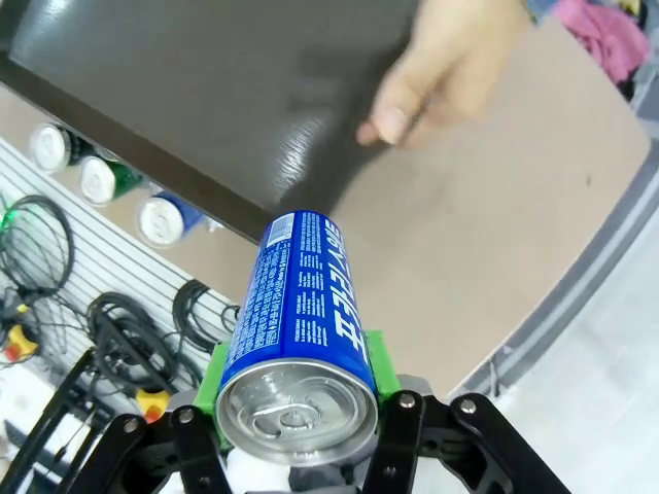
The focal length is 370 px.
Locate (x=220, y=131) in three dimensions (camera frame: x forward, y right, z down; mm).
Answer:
(308, -96, -109)

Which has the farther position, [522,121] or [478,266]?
[478,266]

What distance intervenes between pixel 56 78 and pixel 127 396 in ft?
2.473

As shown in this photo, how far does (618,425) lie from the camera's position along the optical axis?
96.1 cm

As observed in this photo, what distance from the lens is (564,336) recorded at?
1.566m

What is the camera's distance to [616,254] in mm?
1474

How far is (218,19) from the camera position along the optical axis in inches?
10.36

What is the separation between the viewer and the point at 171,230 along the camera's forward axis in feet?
1.114

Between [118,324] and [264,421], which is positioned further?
[118,324]

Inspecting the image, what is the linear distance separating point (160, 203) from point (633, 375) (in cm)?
158.6

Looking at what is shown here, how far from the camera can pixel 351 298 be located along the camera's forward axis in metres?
0.149

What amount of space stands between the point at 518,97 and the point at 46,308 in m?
1.023

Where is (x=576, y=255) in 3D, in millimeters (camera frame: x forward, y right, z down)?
(499, 387, 1)

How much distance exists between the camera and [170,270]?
26.51 inches

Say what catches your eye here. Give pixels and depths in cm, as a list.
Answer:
- blue can (303, 308): 12.2 cm

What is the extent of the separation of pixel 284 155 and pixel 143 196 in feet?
0.870

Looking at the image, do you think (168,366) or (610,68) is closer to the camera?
(168,366)

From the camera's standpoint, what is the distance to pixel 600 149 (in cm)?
43.3
